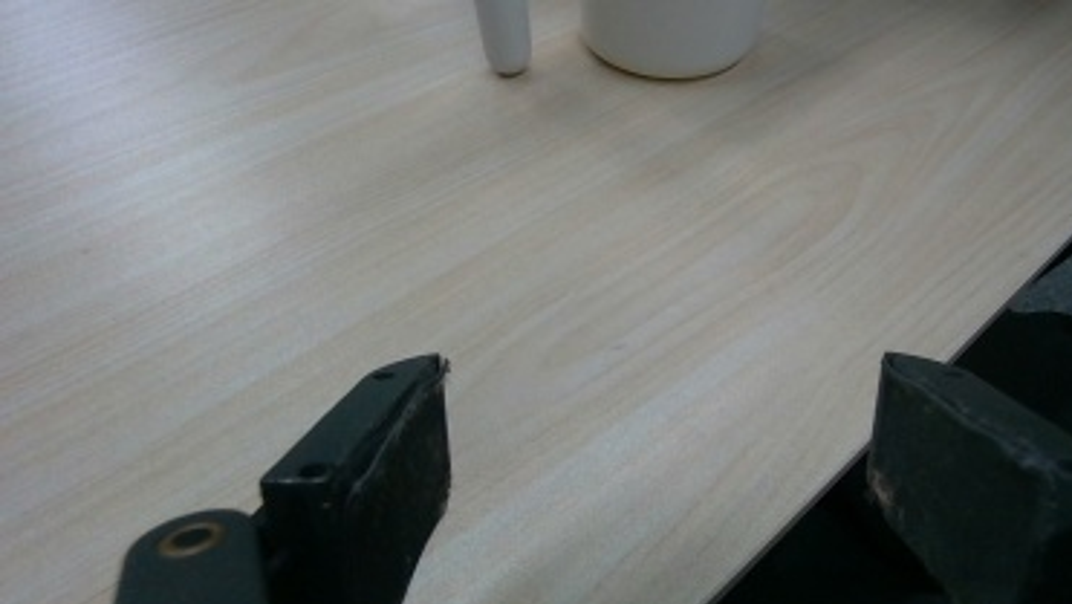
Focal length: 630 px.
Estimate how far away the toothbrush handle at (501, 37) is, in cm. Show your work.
True size ≈ 1.6 cm
Opposite edges: (485, 40), (531, 34)
Apparent size = sqrt((531 - 485)^2 + (40 - 34)^2) = 46 px
Distance = focal length * true size / apparent size = 630 * 1.6 / 46 = 21.9 cm
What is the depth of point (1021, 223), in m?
0.192
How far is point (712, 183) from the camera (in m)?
0.200
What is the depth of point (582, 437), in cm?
14.6
